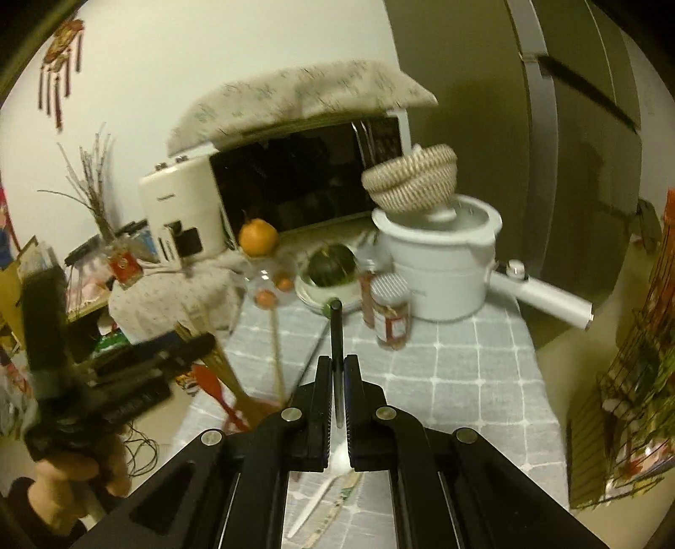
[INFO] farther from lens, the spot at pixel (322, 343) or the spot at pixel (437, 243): the spot at pixel (322, 343)
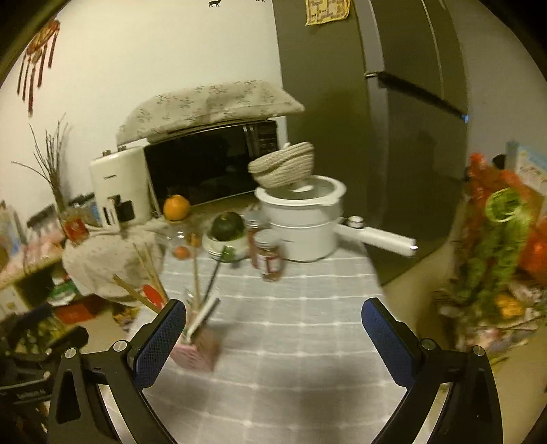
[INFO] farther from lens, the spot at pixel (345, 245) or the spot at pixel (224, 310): the spot at pixel (345, 245)
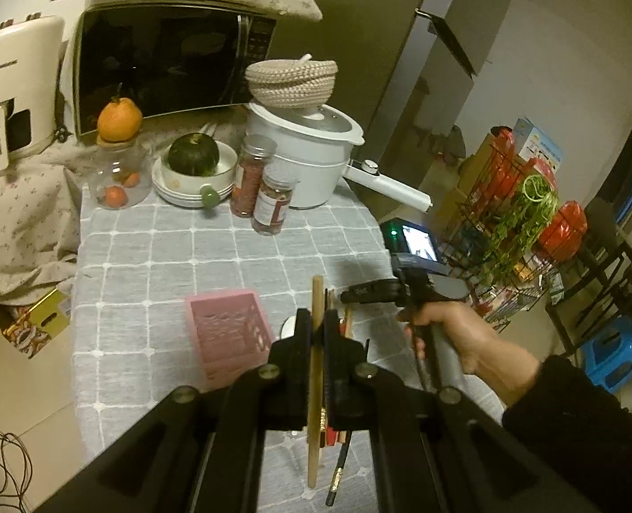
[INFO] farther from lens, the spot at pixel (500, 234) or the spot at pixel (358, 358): the spot at pixel (500, 234)
